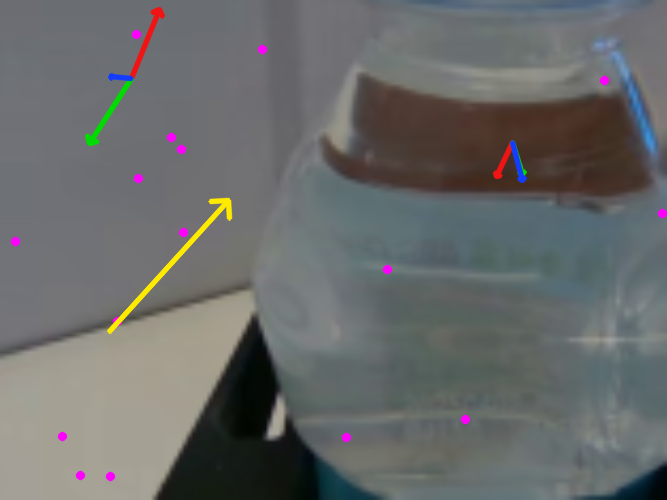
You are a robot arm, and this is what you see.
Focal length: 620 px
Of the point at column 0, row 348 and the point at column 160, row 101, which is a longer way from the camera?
The point at column 0, row 348

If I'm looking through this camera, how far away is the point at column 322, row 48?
~12.1 inches

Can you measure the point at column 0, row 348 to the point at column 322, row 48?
~8.8 inches

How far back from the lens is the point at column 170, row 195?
~12.8 inches

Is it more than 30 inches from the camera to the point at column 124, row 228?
No

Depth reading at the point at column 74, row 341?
~13.7 inches

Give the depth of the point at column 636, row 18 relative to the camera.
~14.3 inches

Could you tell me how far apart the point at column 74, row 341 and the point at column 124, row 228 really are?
~2.8 inches

